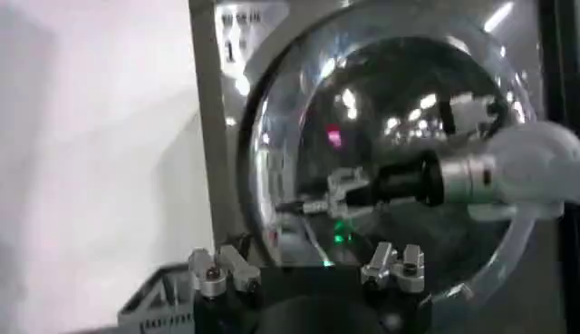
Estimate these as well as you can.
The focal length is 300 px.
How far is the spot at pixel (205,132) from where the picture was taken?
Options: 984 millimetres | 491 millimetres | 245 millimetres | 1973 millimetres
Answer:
491 millimetres
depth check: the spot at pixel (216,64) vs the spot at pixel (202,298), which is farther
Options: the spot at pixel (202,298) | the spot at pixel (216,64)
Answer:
the spot at pixel (216,64)
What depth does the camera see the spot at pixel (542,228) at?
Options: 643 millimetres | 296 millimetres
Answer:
643 millimetres
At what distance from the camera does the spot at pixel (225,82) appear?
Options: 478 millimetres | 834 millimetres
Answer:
478 millimetres
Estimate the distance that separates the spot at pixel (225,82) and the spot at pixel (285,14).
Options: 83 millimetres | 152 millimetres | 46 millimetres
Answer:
152 millimetres
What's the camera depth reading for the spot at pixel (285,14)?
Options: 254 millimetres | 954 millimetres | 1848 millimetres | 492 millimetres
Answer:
492 millimetres
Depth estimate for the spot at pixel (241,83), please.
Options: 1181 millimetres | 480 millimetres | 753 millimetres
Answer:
480 millimetres
